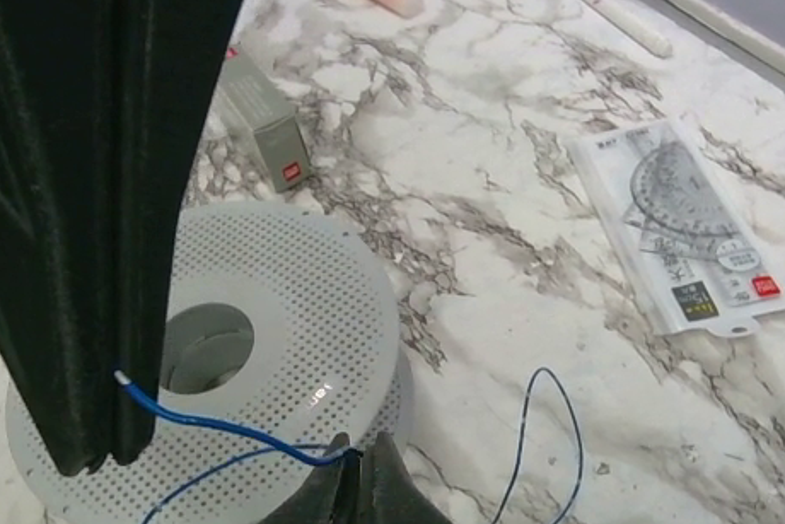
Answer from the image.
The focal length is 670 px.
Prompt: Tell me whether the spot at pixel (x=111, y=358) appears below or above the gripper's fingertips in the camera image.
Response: Above

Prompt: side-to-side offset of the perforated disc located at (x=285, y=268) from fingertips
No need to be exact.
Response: Left 5 centimeters

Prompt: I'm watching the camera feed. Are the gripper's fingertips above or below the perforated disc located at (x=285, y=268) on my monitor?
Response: Below

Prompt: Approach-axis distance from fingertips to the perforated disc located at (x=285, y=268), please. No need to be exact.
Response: 18 centimeters

